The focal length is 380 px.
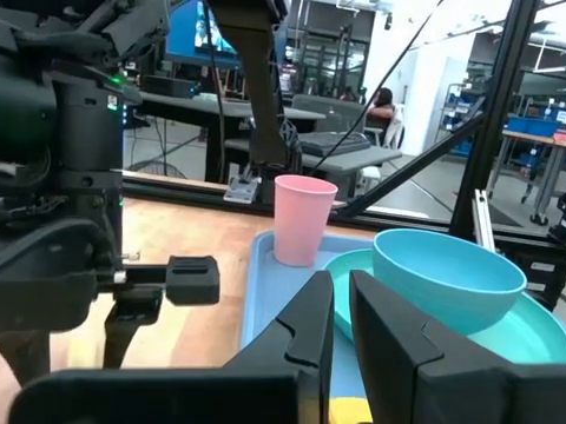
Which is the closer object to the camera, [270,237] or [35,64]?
[35,64]

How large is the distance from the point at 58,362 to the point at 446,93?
18.725 ft

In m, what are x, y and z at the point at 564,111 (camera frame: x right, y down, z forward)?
(3.590, -1.288, 4.672)

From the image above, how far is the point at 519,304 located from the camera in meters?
0.42

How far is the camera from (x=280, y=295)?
1.430ft

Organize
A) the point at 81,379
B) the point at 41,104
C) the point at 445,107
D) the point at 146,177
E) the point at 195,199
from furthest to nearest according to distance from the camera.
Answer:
1. the point at 445,107
2. the point at 146,177
3. the point at 195,199
4. the point at 41,104
5. the point at 81,379

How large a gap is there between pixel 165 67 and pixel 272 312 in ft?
3.26

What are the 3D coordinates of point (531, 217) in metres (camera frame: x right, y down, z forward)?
(2.731, 0.059, 4.046)

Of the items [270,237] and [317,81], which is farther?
[317,81]

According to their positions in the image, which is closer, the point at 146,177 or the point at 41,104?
the point at 41,104

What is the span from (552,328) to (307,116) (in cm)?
120.2

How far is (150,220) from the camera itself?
1.978ft

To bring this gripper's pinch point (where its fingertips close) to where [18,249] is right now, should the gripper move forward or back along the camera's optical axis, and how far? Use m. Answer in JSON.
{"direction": "forward", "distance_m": 0.059}

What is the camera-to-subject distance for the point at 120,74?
8.97 inches

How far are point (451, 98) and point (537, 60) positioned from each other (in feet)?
4.03

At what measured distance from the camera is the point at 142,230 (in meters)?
0.56

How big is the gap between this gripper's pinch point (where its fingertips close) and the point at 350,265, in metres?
0.39

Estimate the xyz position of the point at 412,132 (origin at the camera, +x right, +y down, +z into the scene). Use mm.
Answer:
(1843, -1134, 5366)

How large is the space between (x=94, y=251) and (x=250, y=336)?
0.16 metres

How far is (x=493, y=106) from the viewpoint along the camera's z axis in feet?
2.07

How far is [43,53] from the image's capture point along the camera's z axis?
188 mm

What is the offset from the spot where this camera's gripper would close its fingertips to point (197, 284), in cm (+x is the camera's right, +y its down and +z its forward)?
(-6.7, 2.4, 12.5)

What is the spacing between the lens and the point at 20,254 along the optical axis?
0.555ft

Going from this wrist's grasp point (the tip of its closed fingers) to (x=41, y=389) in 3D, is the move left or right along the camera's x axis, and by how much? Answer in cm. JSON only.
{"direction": "left", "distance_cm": 3.8}

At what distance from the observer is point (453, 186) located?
478.4cm

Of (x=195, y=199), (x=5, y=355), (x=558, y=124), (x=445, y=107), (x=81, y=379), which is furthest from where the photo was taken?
(x=445, y=107)

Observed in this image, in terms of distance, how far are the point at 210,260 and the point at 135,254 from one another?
24.4 cm
